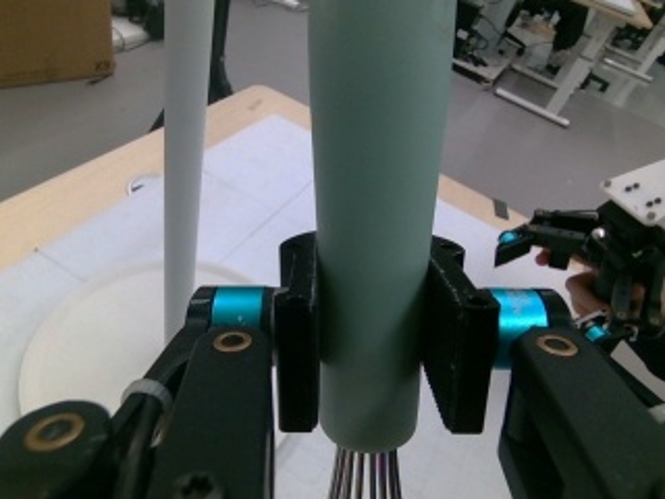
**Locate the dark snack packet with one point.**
I can't tell, because I don't see any dark snack packet.

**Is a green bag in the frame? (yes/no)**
No.

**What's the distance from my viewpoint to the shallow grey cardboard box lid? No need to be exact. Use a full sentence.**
This image doesn't seem to have a shallow grey cardboard box lid in it.

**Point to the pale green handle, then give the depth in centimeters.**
column 381, row 188, 8 centimetres

